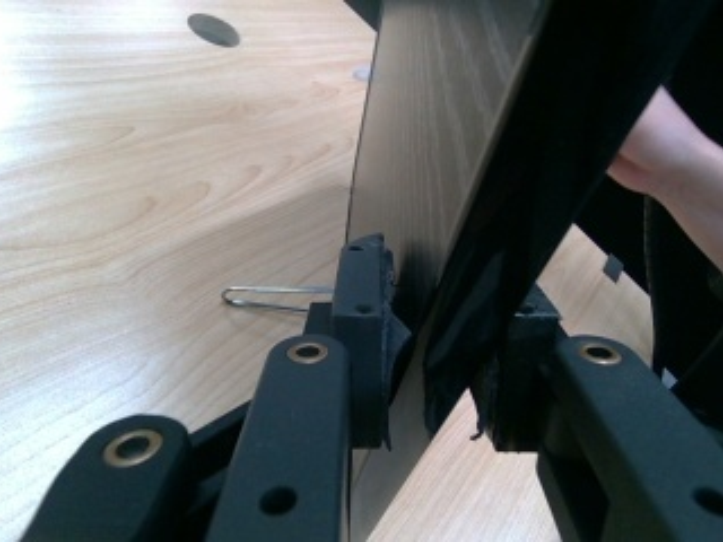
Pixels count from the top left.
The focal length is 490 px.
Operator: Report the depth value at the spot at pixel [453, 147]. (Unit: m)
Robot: 0.075
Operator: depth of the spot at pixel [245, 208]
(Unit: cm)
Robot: 34.7
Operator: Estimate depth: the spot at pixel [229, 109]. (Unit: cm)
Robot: 40.5
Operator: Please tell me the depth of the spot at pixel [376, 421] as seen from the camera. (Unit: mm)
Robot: 85
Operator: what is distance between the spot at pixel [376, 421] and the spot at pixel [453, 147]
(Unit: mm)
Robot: 48
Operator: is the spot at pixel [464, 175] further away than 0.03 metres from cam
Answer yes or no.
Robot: yes
